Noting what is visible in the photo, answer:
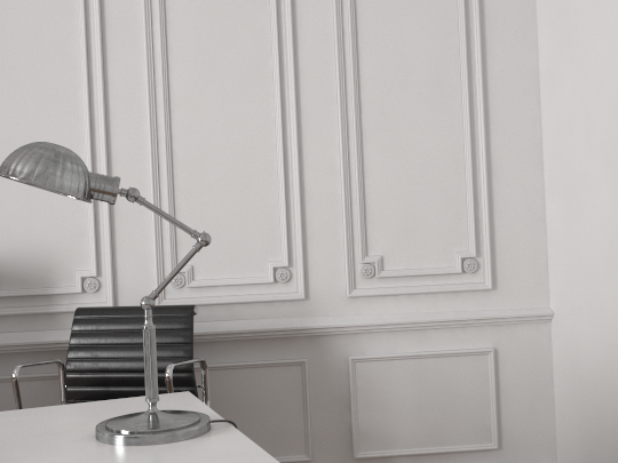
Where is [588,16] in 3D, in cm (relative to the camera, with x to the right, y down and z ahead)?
(104, -80, 374)

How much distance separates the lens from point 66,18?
3982 millimetres

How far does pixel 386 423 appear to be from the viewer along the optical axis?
13.4ft

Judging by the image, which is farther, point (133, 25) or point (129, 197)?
point (133, 25)

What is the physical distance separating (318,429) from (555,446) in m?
0.97

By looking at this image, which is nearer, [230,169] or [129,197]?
[129,197]

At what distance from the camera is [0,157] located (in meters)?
3.99

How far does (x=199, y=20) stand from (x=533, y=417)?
6.88ft

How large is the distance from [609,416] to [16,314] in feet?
7.56

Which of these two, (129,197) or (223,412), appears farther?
(223,412)

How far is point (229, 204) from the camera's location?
404 centimetres

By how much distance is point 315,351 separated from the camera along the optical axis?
4070 mm

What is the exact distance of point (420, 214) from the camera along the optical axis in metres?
4.08

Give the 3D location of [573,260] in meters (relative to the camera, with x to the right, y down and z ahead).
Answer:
(1.03, 0.11, 3.93)

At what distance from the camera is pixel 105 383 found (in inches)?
145

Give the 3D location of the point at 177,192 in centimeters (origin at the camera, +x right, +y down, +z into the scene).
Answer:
(-52, -16, 403)

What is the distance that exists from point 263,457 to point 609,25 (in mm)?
2264

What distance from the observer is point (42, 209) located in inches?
157

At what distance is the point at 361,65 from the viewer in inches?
159

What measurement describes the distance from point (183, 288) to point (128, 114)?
2.37ft

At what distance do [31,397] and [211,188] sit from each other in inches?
42.6
